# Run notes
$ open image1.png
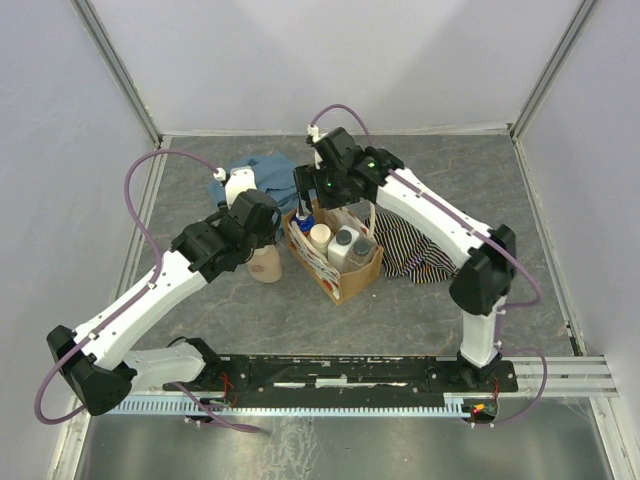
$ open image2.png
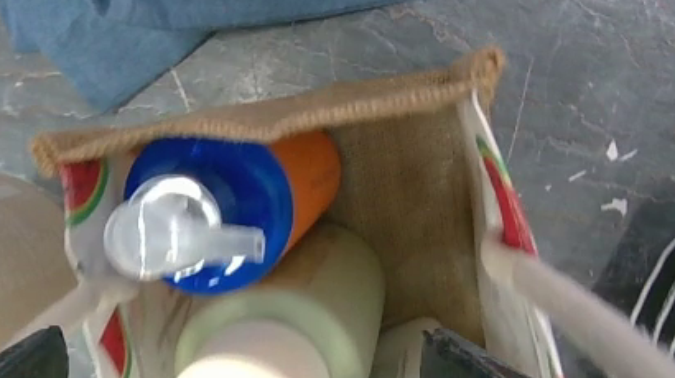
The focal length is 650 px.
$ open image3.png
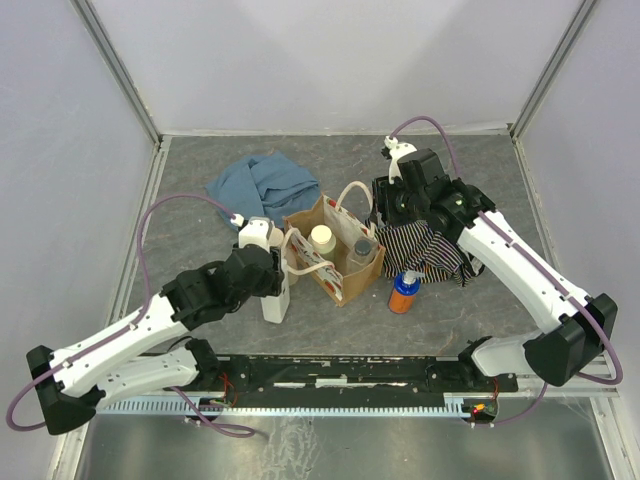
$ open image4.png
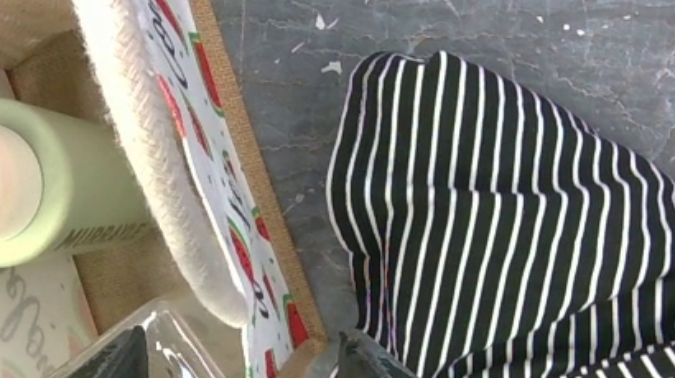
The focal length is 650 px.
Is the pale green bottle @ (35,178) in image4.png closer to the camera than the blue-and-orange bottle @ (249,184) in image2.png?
no
